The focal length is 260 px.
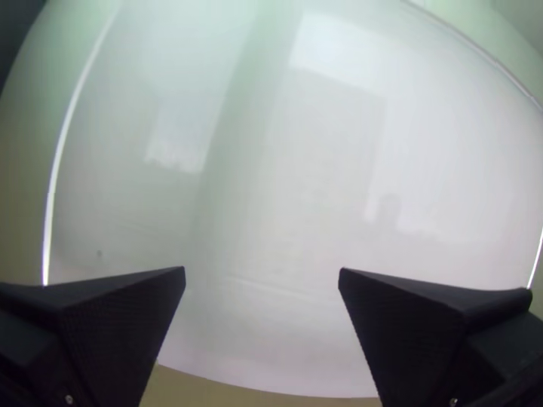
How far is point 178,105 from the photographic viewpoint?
483 millimetres

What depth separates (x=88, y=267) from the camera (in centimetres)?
51.5

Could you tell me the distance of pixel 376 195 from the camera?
1.762 ft

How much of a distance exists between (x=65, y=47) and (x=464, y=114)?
43.13 inches

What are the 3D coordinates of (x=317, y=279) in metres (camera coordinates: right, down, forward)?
(0.103, 0.167, 0.552)

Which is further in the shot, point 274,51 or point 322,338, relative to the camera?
point 322,338

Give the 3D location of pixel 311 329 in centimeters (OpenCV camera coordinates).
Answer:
(10.0, 30.3, 57.0)

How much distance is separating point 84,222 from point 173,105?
0.346 meters

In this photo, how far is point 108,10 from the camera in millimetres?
436

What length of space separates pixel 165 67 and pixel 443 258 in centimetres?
81.6

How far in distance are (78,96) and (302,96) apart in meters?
0.529

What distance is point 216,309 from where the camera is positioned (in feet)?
1.796

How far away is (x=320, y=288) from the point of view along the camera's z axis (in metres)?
0.556

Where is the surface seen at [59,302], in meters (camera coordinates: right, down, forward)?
(-0.045, 0.021, 0.039)

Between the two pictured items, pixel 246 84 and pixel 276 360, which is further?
pixel 276 360

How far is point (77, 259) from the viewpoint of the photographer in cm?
51.1

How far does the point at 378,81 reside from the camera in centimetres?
50.6

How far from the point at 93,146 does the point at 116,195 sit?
0.428 feet

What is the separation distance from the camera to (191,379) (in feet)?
1.584

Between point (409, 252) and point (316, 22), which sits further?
point (409, 252)

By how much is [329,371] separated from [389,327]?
67.8cm
